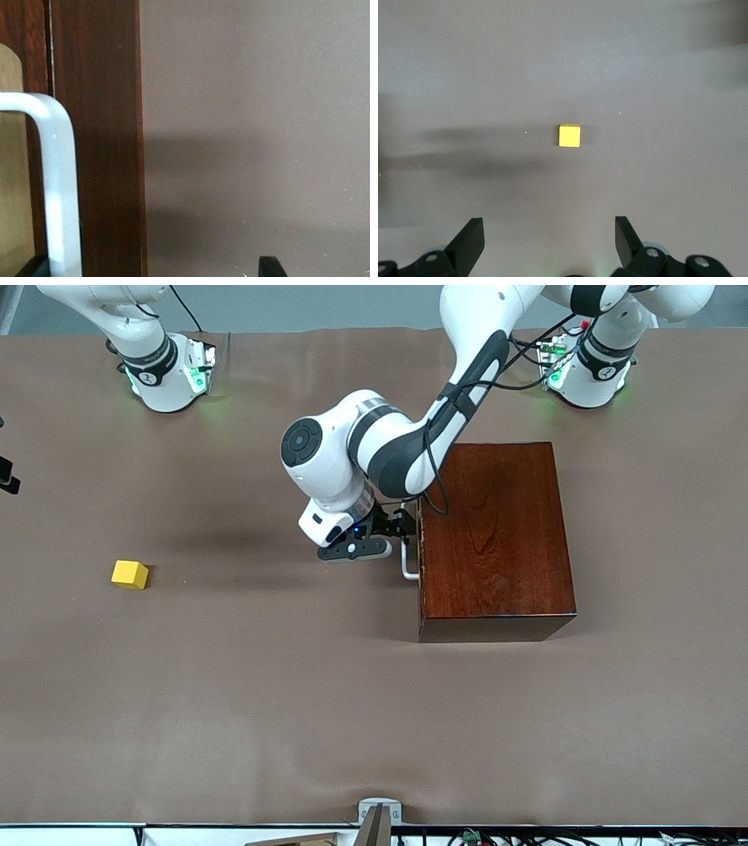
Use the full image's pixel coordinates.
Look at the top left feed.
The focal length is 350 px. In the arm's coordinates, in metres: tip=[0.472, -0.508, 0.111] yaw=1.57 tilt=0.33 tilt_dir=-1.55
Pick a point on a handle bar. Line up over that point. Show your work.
Handle bar: at (61, 194)
Where the gripper would land: (213, 207)
Error right in the picture ≈ -0.022 m
Error up in the picture ≈ 0.046 m
Picture right, in the arm's axes = (cos(yaw), sin(yaw)) = (cos(1.57), sin(1.57)) = (0.001, 1.000)
Picture up, in the arm's axes = (-sin(yaw), cos(yaw)) = (-1.000, 0.001)
Move = error right × picture right + error up × picture up = -0.022 × (0.001, 1.000) + 0.046 × (-1.000, 0.001) = (-0.046, -0.022) m
Target = tip + move = (0.472, -0.508) + (-0.046, -0.022) = (0.426, -0.530) m
Distance to move = √((-0.046)² + (-0.022)²) = 0.051 m
Lined up already (within 0.02 m)? 0.051 ≥ 0.02, so no
